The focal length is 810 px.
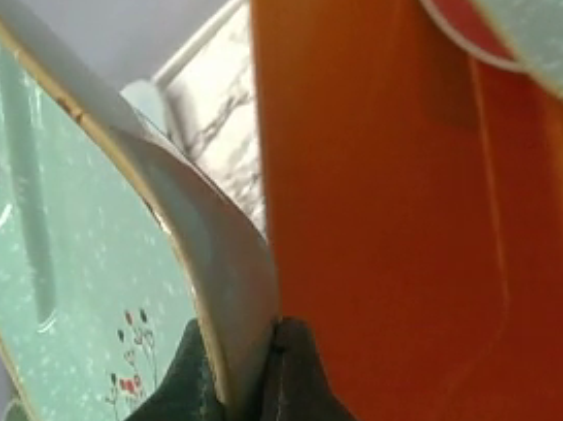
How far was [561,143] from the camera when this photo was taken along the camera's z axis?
0.349m

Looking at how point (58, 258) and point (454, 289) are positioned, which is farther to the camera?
point (454, 289)

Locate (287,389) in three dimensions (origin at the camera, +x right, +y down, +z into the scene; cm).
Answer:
(0.1, 2.4, 10.6)

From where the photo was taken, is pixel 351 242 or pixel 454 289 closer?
pixel 351 242

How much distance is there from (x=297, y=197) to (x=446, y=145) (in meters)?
0.078

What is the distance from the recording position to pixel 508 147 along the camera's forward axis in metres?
0.339

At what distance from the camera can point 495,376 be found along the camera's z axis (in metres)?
0.299

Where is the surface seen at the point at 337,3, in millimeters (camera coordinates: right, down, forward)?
(21, -79, 312)

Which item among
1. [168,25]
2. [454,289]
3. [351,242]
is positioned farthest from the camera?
[168,25]

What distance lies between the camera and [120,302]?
7.30 inches

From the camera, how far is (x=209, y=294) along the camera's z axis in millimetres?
122

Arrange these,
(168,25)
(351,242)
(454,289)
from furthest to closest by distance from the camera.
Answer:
1. (168,25)
2. (454,289)
3. (351,242)

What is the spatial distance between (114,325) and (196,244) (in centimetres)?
7.3

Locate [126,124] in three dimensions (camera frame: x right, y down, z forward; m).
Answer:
(-0.028, -0.015, 0.147)

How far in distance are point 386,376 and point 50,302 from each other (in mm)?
114

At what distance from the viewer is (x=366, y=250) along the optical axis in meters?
0.283

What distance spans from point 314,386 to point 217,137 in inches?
21.38

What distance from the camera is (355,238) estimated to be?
0.283 meters

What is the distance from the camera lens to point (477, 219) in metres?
0.318

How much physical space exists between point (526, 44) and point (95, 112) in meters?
0.143

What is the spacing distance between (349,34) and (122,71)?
1.539ft

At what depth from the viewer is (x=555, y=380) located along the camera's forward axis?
0.315m
